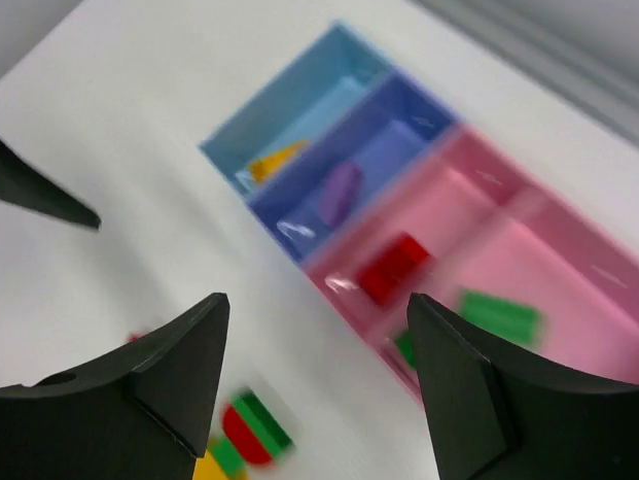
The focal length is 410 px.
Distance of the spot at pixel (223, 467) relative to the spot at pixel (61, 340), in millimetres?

229

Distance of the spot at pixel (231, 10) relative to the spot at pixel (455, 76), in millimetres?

278

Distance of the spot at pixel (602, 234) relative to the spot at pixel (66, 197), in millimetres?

309

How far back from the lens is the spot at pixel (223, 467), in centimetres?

32.2

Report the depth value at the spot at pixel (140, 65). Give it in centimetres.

49.4

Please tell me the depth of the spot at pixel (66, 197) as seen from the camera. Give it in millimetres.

181

